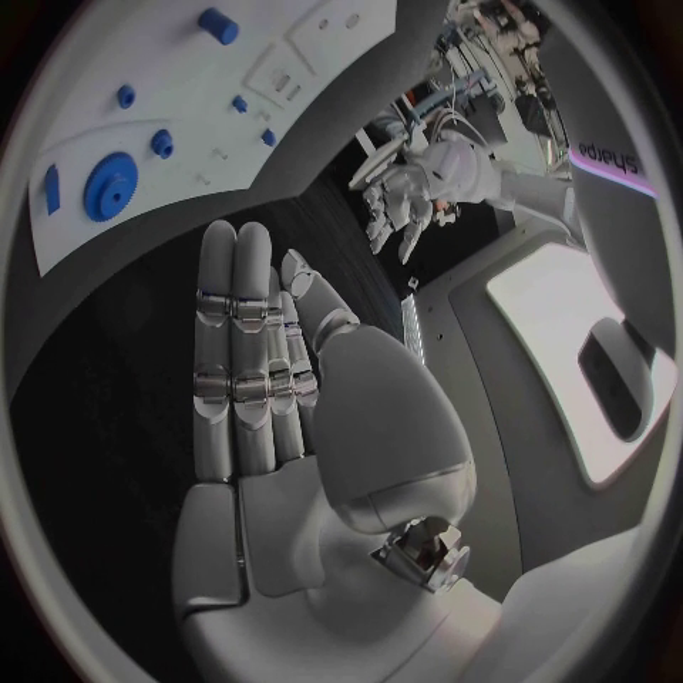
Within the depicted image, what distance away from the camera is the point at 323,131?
358mm

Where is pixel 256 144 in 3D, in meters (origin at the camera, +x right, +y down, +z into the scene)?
(-0.127, -0.254, 0.232)

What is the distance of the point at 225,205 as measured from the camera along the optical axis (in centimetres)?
31.7

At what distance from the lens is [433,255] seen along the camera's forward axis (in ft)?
9.136

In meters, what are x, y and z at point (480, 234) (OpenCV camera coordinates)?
(2.258, -1.344, 2.325)

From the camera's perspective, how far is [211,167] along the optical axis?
192mm

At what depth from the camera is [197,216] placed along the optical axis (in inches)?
10.06

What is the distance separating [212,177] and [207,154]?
0.050 metres

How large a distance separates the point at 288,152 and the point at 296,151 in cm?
3.3

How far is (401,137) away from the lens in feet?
3.622

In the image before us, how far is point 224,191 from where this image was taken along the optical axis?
0.879 feet

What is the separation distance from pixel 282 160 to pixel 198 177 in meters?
0.234

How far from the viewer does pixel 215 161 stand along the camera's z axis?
0.625 feet

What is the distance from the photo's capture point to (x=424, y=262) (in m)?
2.868

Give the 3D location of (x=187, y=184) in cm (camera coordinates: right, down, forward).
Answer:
(-19.8, -16.7, 17.6)
